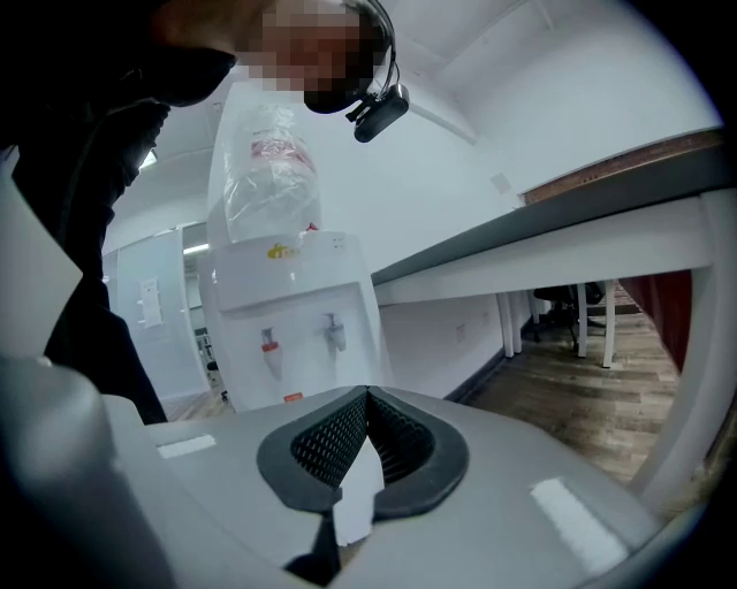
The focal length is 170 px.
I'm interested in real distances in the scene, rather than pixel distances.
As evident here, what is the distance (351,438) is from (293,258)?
245 millimetres

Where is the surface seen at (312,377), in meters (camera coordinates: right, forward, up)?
(-0.091, 0.258, -0.134)

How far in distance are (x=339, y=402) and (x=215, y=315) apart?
0.744ft

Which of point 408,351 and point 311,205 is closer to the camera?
point 311,205

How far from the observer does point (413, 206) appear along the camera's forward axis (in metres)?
0.790

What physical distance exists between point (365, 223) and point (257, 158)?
45.2cm

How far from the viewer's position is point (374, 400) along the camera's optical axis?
9.4 cm

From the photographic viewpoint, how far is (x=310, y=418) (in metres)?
0.067

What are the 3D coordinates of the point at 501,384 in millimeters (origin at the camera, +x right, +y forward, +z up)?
(742, 775, -507)

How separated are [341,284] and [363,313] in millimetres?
67

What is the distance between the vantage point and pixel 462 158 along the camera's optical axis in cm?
111.1

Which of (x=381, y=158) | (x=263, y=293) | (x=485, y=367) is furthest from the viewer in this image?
(x=485, y=367)

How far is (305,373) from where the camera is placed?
25.4 centimetres

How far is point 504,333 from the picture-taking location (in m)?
1.009

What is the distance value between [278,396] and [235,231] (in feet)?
1.045

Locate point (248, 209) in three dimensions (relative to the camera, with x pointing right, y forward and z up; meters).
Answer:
(-0.232, 0.274, 0.163)

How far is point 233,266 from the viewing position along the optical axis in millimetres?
212

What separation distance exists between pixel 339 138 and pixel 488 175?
154.7 cm

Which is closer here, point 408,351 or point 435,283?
point 435,283

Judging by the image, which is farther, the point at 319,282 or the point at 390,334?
the point at 390,334

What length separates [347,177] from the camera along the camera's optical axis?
25.45 inches

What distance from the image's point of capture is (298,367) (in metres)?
0.250

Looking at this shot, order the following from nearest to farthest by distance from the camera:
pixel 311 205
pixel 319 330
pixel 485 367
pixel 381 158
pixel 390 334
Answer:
1. pixel 319 330
2. pixel 311 205
3. pixel 390 334
4. pixel 381 158
5. pixel 485 367
